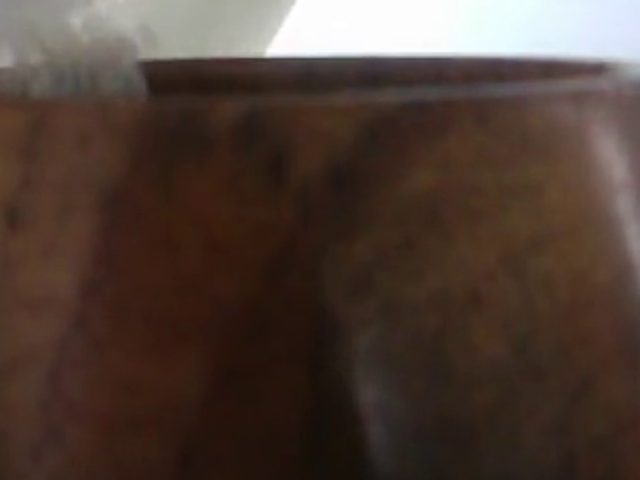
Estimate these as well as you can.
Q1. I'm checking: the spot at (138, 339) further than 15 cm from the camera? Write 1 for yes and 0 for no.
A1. 0

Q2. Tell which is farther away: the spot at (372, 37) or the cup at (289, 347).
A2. The spot at (372, 37).

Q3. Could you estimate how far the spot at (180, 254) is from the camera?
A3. 6.3 cm.

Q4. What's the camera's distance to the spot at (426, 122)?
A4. 6.6 cm.

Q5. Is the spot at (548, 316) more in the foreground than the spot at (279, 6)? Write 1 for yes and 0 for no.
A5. 1

